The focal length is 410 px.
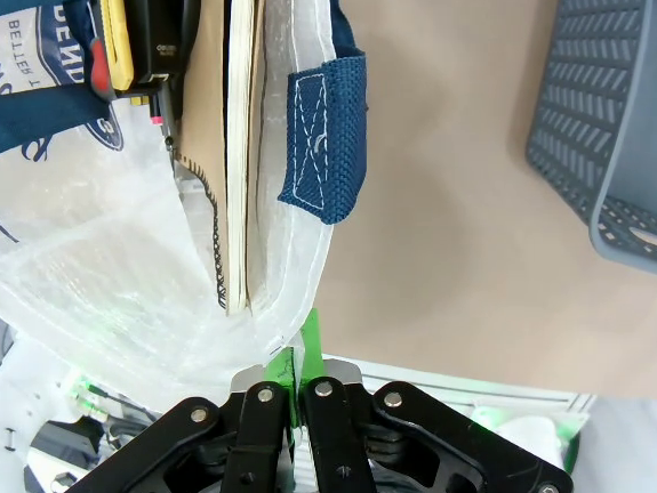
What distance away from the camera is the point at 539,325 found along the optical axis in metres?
0.370

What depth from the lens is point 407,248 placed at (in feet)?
1.144

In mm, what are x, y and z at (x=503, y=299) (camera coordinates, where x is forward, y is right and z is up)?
(361, 164, -49)

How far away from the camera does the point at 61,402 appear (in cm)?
54.8

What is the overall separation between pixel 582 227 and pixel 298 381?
1.055 ft

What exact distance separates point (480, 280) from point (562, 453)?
1.783 feet

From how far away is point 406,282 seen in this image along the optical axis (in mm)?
363

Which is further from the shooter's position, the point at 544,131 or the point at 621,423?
the point at 621,423

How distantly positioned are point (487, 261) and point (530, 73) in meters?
0.165

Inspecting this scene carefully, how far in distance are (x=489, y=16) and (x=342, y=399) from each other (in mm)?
293

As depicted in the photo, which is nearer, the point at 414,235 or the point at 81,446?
the point at 414,235

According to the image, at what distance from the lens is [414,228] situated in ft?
1.118

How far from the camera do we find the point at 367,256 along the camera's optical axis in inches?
13.99

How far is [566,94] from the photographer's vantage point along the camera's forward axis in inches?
8.96

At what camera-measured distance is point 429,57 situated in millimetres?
282

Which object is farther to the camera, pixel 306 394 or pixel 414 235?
pixel 414 235

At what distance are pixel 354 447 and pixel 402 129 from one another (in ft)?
0.876

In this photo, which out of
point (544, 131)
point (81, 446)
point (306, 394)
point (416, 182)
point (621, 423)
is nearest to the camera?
point (306, 394)

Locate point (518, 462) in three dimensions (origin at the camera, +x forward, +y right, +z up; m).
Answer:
(0.075, 0.042, -0.047)

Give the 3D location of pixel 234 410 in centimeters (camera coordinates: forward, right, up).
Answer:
(10.2, -2.5, -4.3)

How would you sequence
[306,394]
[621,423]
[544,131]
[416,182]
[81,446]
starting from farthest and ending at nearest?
1. [81,446]
2. [621,423]
3. [416,182]
4. [544,131]
5. [306,394]

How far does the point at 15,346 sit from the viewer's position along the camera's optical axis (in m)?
0.551

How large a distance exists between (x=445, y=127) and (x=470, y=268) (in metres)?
0.127
